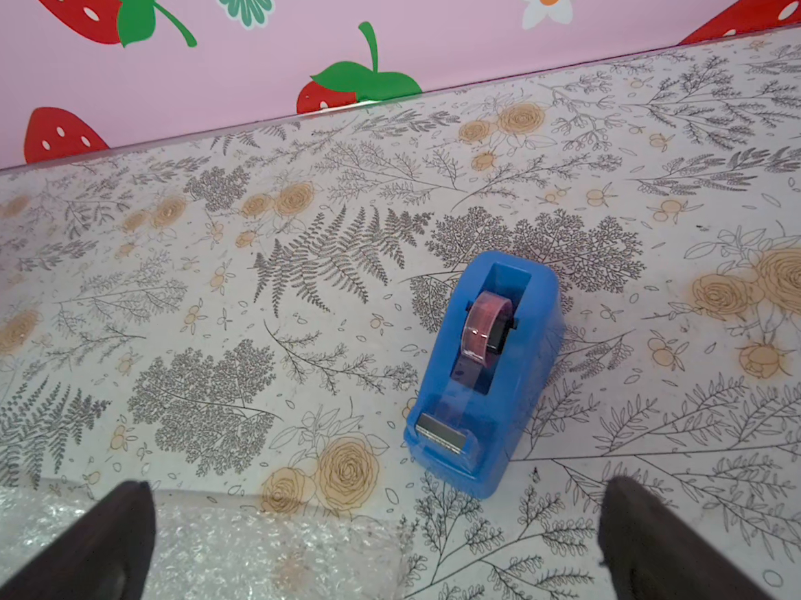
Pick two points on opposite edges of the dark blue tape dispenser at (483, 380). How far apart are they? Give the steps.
True span ≈ 11.9 cm
Endpoints: (446, 480), (528, 261)
Apparent span = √((528 - 446)² + (480 - 261)²) = 234 px
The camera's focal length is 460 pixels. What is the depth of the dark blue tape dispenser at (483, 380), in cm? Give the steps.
Distance = focal length · true span / apparent span = 460 · 11.9 / 234 = 23.4 cm
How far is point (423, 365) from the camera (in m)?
0.300
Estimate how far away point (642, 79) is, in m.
0.393
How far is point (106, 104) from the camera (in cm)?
58.5
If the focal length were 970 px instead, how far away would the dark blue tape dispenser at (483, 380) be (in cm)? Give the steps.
Distance = focal length · true span / apparent span = 970 · 11.9 / 234 = 49.3 cm
